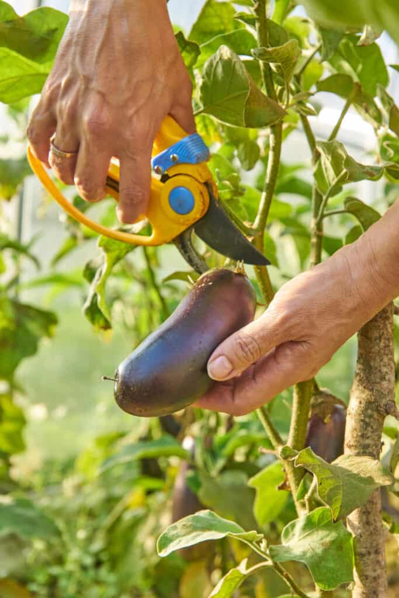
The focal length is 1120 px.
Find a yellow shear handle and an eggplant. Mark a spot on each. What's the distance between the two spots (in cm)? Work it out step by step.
Yellow shear handle: pixel (156, 197), depth ≈ 79.5 cm
Eggplant: pixel (184, 347), depth ≈ 74.9 cm
Offset in the image plane ≈ 10.7 cm
Depth offset = 79.5 − 74.9 = 4.6 cm
Distance = √(offset in the image plane² + depth offset²) = √(10.7² + 4.6²) = 11.6 cm
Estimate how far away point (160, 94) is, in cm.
77.4
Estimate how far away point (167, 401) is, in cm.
74.5
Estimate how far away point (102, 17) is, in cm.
75.4
